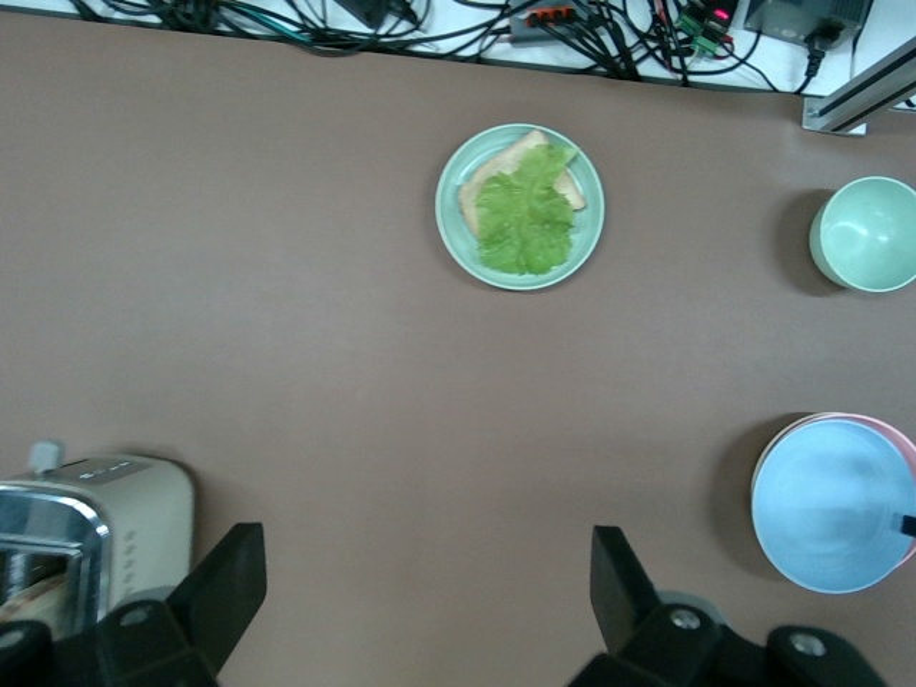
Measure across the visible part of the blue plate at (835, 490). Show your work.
Actual size ~ 20.4 cm
Opposite edges: (833, 420), (833, 593)
Size in pixels = 593 - 420 = 173 px
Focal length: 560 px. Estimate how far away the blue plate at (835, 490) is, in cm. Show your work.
Distance from the camera = focal length * actual size / size in pixels = 560 * 20.4 / 173 = 66.0 cm
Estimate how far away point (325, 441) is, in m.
0.67
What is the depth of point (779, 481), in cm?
67.0
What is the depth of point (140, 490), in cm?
55.1
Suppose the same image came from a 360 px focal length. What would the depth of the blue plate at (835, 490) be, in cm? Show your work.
Distance from the camera = focal length * actual size / size in pixels = 360 * 20.4 / 173 = 42.5 cm
